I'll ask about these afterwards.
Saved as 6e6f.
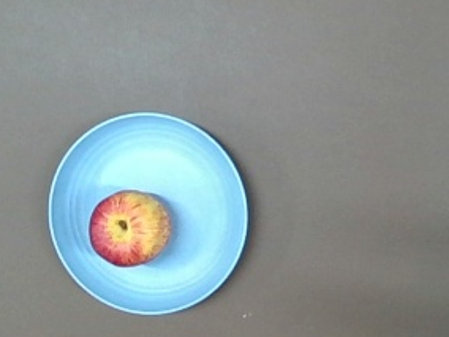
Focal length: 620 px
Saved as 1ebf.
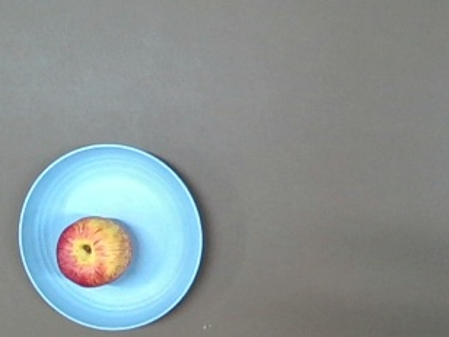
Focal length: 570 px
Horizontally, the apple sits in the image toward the left.
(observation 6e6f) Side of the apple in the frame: left.
